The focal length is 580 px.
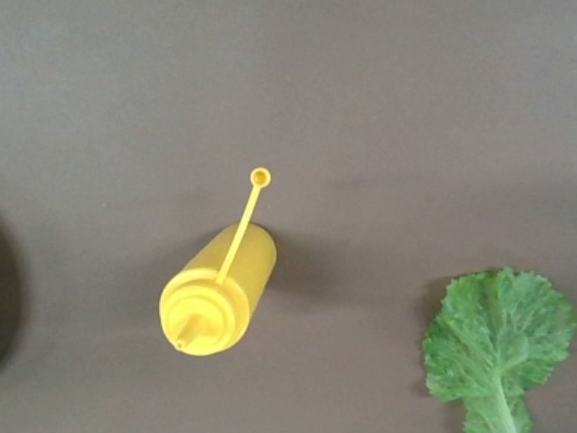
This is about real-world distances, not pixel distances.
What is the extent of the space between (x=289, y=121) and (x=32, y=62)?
0.185 metres

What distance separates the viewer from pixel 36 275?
1.512ft

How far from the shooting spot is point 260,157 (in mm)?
432

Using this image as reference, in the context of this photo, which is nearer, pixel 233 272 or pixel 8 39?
pixel 233 272

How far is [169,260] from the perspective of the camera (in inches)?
17.74

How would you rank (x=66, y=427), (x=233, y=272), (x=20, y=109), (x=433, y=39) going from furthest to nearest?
(x=66, y=427), (x=20, y=109), (x=433, y=39), (x=233, y=272)

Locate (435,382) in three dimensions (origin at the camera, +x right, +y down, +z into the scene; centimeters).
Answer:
(11.5, 13.0, 44.1)

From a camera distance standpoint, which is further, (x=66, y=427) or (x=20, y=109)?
(x=66, y=427)

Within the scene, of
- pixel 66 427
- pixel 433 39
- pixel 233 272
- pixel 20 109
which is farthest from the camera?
pixel 66 427

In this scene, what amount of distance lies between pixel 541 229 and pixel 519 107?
9.3cm

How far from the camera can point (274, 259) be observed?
16.86 inches

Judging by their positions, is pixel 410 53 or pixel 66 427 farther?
pixel 66 427

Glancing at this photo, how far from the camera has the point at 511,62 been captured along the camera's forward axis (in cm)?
40.6

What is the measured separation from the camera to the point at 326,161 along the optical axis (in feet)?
1.405

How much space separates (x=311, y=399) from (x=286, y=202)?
16.0 cm

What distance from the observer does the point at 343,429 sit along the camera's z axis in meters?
0.464

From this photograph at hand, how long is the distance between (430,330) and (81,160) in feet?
0.952

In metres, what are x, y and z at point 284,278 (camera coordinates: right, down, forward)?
(-0.002, 0.048, 0.446)

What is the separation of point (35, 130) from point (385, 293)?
0.932 ft

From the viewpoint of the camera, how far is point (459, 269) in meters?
0.434

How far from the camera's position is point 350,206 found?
0.432 metres

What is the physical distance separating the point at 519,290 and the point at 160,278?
10.74 inches

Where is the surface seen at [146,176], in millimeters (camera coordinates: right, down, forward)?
(-103, -29, 441)
